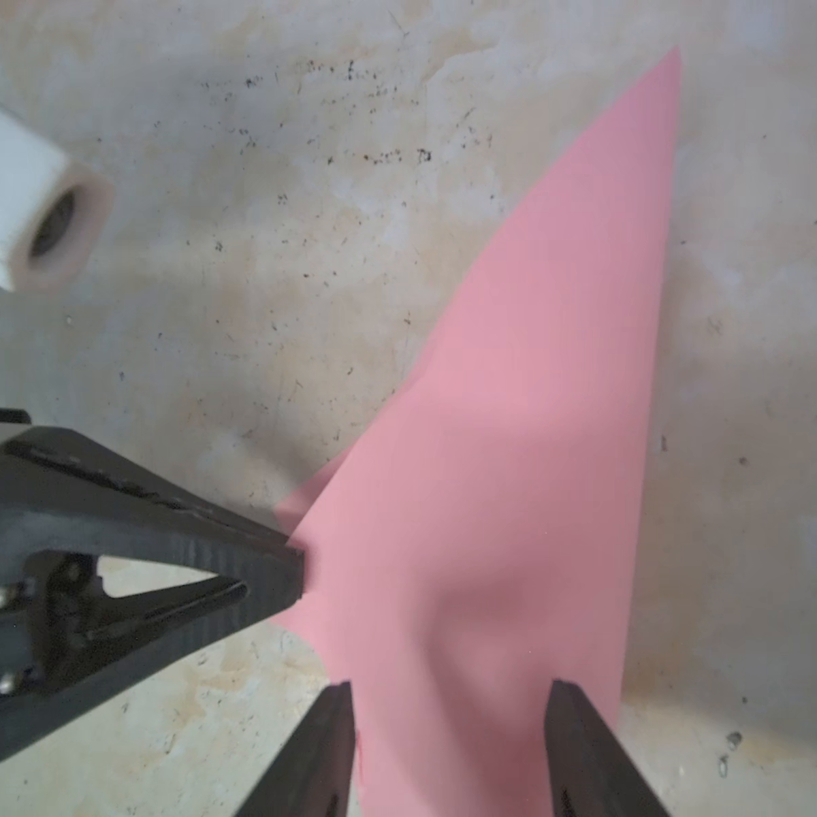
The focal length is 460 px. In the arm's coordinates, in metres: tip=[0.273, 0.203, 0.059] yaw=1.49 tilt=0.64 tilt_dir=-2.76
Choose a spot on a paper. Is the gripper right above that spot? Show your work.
Paper: pixel (523, 425)
Going straight down, the gripper lands at: (502, 632)
Gap right in the image ≈ 0.006 m
Gap up in the image ≈ 0.058 m
Image right, in the arm's axes = (cos(yaw), sin(yaw)) = (cos(1.49), sin(1.49)) = (0.081, 0.997)
Image up, in the arm's axes = (-sin(yaw), cos(yaw)) = (-0.997, 0.081)
Move = gap right · image right + gap up · image up = 0.006 · (0.081, 0.997) + 0.058 · (-0.997, 0.081) = (-0.057, 0.011) m
New position = tip + move = (0.273, 0.203) + (-0.057, 0.011) = (0.216, 0.214) m
Distance to move = √((-0.057)² + 0.011²) = 0.058 m
Lined up (within 0.02 m)? 0.058 ≥ 0.02, so no
